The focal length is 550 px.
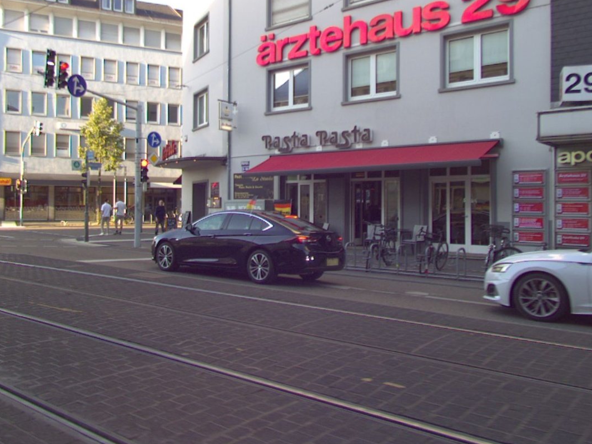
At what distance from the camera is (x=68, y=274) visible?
35.8ft

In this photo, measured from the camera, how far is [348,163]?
1671cm

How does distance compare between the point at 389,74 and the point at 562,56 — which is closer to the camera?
the point at 562,56

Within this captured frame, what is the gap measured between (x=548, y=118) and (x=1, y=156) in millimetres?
38240

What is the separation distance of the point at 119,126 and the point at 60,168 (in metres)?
6.39

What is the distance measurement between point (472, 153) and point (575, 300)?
25.3 feet

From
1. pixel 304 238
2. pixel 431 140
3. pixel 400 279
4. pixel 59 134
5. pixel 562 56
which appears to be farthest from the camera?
pixel 59 134

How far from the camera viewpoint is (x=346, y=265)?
37.0 ft

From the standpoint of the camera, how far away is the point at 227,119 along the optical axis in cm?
2099

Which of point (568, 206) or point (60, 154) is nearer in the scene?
point (568, 206)

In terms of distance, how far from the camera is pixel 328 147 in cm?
1879

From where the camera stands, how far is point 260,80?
67.0ft

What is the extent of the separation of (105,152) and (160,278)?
100ft

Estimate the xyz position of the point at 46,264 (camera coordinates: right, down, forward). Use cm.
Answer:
(-600, 100, 1294)

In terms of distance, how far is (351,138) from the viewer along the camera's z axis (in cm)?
1827

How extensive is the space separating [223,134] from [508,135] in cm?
1061

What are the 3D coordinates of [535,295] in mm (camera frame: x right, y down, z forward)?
(3185, 953, 7817)

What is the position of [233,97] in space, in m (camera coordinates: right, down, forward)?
(-2.45, -4.72, 21.27)

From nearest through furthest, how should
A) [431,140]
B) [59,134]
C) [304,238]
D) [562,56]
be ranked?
[304,238] → [562,56] → [431,140] → [59,134]

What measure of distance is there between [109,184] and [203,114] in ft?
67.7

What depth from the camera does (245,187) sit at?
21.0 meters

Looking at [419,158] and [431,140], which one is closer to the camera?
[419,158]

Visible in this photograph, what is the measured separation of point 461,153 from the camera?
15.0 m
